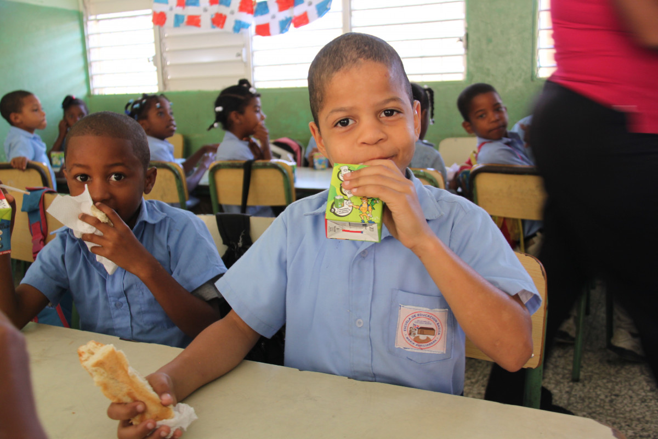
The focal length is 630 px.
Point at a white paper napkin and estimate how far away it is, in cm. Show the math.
Location: (75, 224)
Edges: (62, 195), (114, 271)
Size in pixels = sqrt((114 - 62)^2 + (271 - 195)^2) = 92 px
Actual size ≈ 14.4 cm
Depth = focal length * actual size / size in pixels = 630 * 14.4 / 92 = 98.6 cm
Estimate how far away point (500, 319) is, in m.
0.764
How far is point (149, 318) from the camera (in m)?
1.098
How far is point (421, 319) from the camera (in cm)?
84.4
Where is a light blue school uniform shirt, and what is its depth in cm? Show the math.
Location: (368, 292)
Edges: (223, 294), (533, 287)
Size in pixels = sqrt((533 - 223)^2 + (294 - 287)^2) = 310 px
Actual size ≈ 43.3 cm
Depth = focal length * actual size / size in pixels = 630 * 43.3 / 310 = 88.0 cm
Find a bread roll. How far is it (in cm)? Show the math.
Location: (121, 380)
Edges: (81, 345), (172, 431)
Size in pixels = sqrt((172 - 81)^2 + (431 - 345)^2) = 125 px
Actual size ≈ 12.7 cm
Depth = focal length * actual size / size in pixels = 630 * 12.7 / 125 = 64.0 cm
